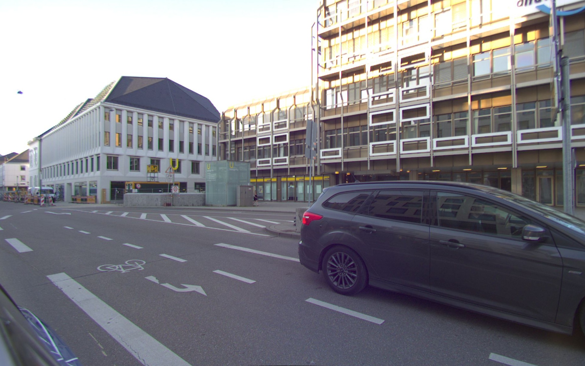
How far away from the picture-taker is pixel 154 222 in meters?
13.0

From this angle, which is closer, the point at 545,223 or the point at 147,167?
the point at 545,223

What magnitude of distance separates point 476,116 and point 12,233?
87.7 ft

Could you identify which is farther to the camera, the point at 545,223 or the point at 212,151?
the point at 212,151

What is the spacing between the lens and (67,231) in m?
10.8

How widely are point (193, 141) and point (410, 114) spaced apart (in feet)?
120

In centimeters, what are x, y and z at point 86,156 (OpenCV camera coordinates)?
(-2937, -357, 4432)

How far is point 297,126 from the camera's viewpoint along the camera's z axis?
34995mm

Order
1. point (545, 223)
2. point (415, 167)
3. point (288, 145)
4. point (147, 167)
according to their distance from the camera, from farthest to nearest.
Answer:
point (147, 167) > point (288, 145) > point (415, 167) > point (545, 223)

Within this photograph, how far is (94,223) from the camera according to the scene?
513 inches

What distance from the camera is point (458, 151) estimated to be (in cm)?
2172

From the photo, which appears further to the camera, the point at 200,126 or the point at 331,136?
the point at 200,126

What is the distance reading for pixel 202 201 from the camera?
96.9ft

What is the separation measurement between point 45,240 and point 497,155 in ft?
82.5

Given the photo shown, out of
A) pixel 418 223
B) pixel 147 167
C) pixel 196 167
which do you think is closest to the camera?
pixel 418 223

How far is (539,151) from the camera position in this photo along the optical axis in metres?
19.8

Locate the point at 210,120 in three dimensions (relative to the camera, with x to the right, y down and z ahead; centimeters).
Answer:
(-1364, -1047, 5357)

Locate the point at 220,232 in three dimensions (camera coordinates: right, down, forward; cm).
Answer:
(-214, 154, 959)

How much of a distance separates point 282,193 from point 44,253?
30158 millimetres

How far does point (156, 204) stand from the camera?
2689 cm

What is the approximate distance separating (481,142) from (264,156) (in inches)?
934

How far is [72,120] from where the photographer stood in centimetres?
5379

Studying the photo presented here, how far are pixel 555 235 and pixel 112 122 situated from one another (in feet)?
156
